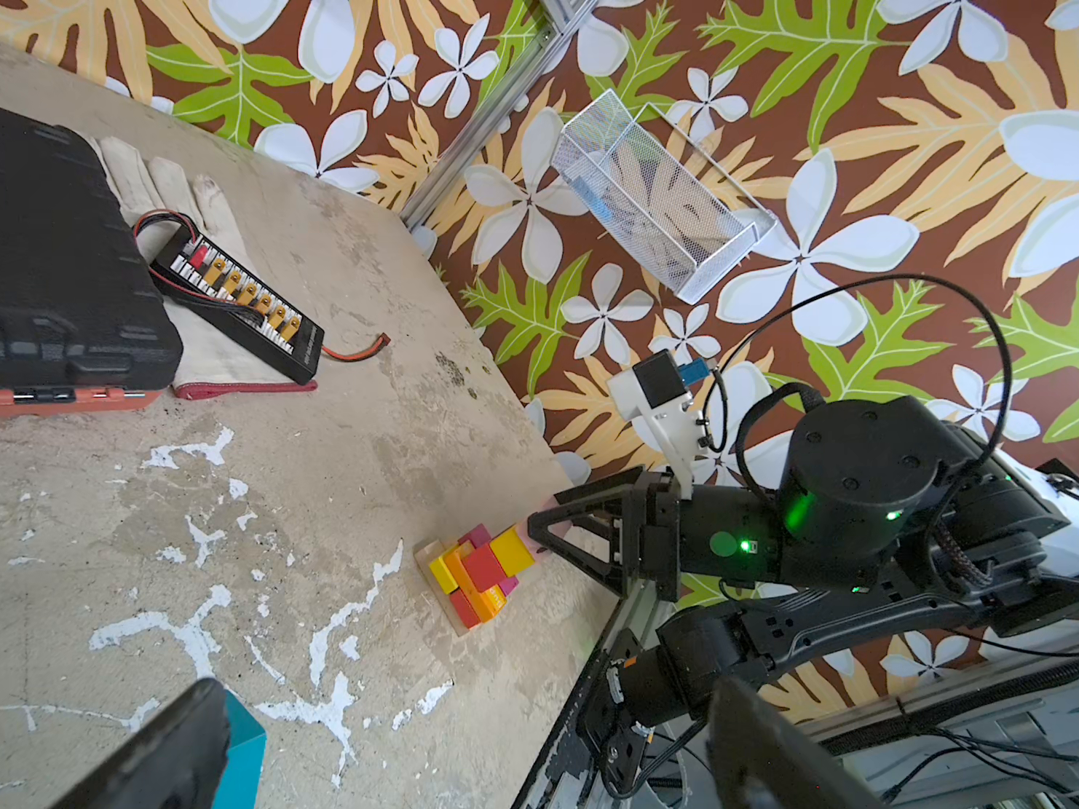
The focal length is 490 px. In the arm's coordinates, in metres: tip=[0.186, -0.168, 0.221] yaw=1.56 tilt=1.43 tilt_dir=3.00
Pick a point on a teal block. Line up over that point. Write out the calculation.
Teal block: pixel (235, 799)
Where the gripper would land: below the image
Offset right in the image ~ 0.039 m
Offset up in the image ~ 0.042 m
Image right, in the arm's axes = (cos(yaw), sin(yaw)) = (cos(1.56), sin(1.56)) = (0.011, 1.000)
Image up, in the arm's axes = (-sin(yaw), cos(yaw)) = (-1.000, 0.011)
Move = offset right * image right + offset up * image up = 0.039 * (0.011, 1.000) + 0.042 * (-1.000, 0.011) = (-0.042, 0.039) m
New position = tip + move = (0.186, -0.168) + (-0.042, 0.039) = (0.144, -0.129) m
Distance to move = sqrt((-0.042)**2 + 0.039**2) = 0.057 m
Lined up before the move (within 0.02 m)? 0.057 >= 0.02, so no
